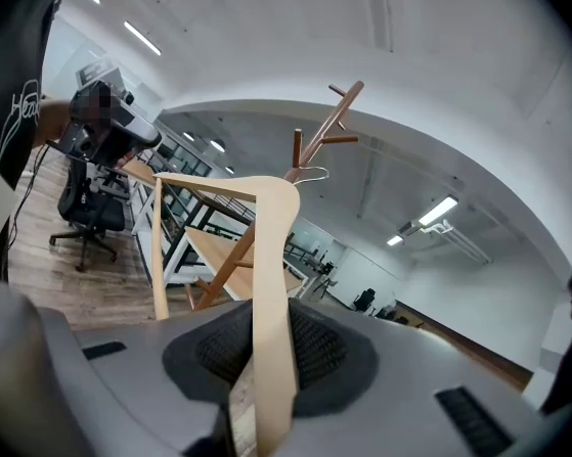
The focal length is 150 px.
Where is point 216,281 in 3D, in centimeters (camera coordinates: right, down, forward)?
(-17.5, 13.7, 36.1)

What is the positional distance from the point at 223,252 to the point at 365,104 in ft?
5.180

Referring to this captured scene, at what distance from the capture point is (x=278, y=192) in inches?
5.89

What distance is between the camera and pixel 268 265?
4.39 inches

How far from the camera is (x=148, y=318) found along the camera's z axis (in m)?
0.855

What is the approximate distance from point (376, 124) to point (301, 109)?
675 millimetres

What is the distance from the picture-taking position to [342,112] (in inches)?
14.86

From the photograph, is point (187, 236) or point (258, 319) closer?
point (258, 319)

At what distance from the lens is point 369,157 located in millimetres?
2705

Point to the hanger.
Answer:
(275, 266)

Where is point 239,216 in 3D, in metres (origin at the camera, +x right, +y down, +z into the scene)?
(-0.537, -0.142, 1.751)

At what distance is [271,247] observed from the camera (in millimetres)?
118

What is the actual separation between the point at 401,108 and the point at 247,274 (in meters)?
1.645

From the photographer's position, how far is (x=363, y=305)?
479.1cm

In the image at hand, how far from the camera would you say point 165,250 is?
1.409m

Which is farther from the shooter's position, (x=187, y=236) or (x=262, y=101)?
(x=262, y=101)

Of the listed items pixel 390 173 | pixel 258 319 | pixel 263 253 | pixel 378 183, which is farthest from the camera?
pixel 378 183

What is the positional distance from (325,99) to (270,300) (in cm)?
146.6
